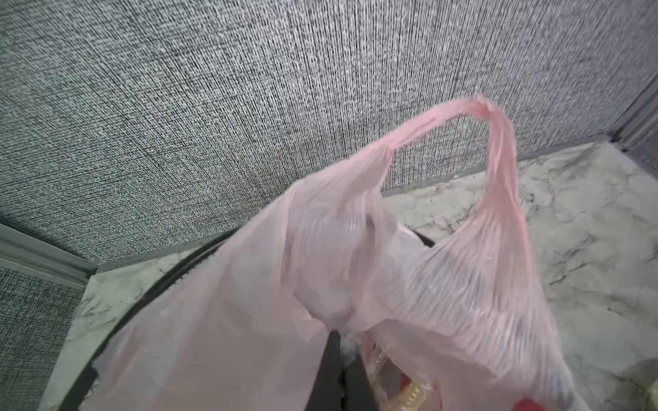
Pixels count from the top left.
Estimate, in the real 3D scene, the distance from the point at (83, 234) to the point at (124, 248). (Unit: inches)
The estimated distance from the point at (124, 248) to the point at (83, 234) is 2.6 in.

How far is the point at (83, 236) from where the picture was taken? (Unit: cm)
Measured from the camera, the point at (83, 236) is 45.6 cm away.

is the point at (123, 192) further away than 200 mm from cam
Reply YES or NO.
YES

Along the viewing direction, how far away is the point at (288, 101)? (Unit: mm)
The point at (288, 101) lies at roughly 338 mm from the camera.

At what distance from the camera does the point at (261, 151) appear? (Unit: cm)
Relative to the camera, the point at (261, 151) sits at a depth of 39.0 cm.

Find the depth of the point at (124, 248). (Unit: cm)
The depth of the point at (124, 248) is 49.1 cm.

